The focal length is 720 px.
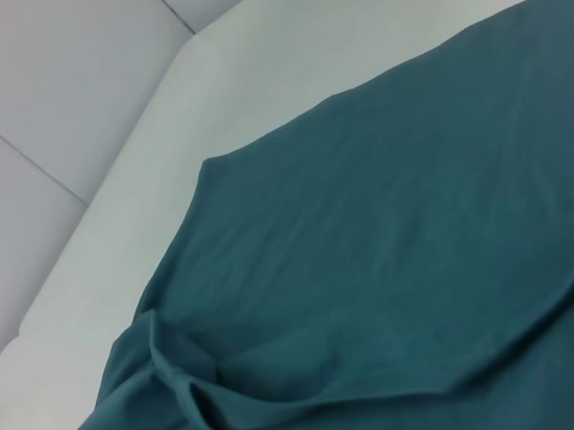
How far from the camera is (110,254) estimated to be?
845 mm

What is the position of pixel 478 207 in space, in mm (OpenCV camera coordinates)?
(113, -4, 434)

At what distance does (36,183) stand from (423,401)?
78.0 centimetres

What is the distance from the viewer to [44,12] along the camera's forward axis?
1065 millimetres

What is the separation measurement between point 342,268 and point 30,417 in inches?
15.44

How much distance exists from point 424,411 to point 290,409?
96 mm

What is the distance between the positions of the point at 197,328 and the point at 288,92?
0.309m

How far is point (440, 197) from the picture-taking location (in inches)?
18.37

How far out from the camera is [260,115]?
0.794 m

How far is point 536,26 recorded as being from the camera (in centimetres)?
52.2

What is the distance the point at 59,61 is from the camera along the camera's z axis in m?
1.074

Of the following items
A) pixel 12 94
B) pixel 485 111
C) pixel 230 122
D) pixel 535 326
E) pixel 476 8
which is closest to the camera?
pixel 535 326

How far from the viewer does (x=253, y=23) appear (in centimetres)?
104.9

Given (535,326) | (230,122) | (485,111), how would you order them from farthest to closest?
1. (230,122)
2. (485,111)
3. (535,326)

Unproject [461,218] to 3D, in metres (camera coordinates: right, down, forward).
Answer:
(0.104, 0.002, 0.438)

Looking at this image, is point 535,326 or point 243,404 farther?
point 243,404

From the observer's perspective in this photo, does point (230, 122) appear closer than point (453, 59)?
No

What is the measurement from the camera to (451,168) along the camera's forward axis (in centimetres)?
48.0

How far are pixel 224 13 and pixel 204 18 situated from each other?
0.129 feet

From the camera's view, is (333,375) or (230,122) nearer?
(333,375)

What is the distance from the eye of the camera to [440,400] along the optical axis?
35.6cm

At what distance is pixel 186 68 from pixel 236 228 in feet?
1.885

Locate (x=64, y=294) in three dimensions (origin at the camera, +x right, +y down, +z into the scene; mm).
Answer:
(-271, 96, 875)
